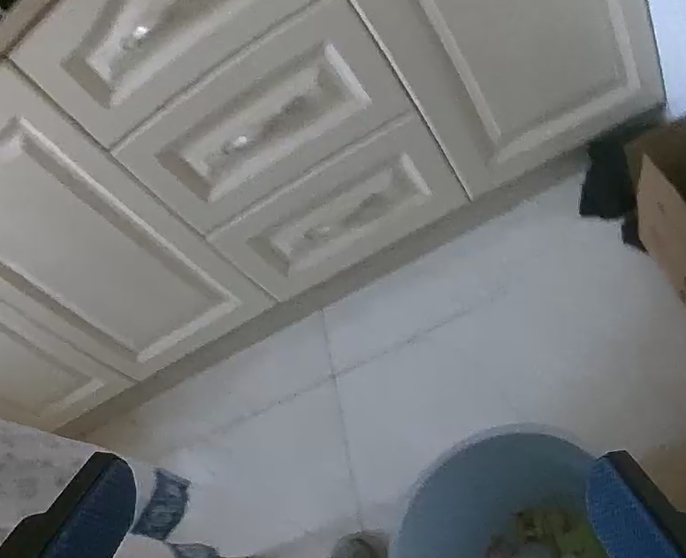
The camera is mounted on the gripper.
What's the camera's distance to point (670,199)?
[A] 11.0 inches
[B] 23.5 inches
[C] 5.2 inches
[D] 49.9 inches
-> [B]
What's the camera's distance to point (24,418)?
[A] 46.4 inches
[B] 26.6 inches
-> [A]
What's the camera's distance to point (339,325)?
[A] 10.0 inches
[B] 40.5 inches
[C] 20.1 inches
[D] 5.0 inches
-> [B]
